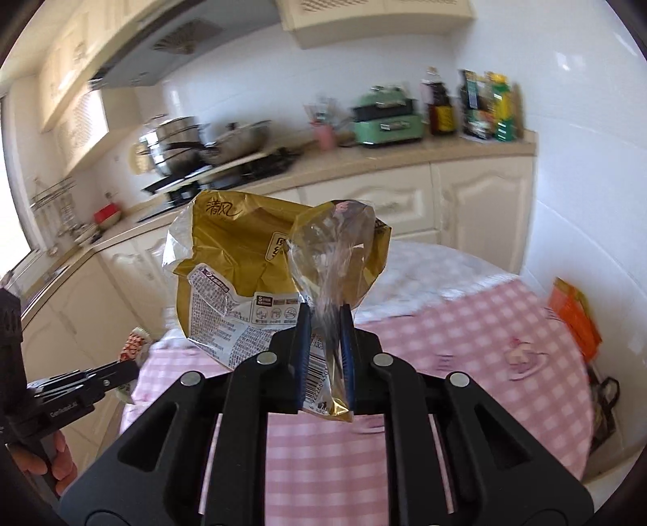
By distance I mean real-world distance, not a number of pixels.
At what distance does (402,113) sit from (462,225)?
42.4 cm

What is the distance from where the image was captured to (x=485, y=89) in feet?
2.006

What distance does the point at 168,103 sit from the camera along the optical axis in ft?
3.548

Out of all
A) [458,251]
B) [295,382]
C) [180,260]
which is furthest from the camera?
[458,251]

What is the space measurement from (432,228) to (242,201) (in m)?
0.756

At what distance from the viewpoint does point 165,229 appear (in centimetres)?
84.8

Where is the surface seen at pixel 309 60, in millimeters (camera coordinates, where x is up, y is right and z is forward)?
(930, -83, 958)

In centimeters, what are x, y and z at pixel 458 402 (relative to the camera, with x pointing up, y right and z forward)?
(-4.2, 3.7, 5.4)

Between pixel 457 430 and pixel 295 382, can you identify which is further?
pixel 295 382

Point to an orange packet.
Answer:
(576, 316)

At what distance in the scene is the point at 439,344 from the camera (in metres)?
0.238

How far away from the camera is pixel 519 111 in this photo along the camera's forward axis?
0.579 m

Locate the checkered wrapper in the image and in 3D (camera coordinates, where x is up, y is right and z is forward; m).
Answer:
(132,348), at (-0.089, -0.178, 0.164)

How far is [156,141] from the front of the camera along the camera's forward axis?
868mm

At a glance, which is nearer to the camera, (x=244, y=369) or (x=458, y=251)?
(x=244, y=369)

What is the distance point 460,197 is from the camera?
0.709m

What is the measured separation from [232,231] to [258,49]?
4.349 feet

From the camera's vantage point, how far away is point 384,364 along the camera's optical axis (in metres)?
0.072

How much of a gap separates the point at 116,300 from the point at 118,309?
5.3 cm
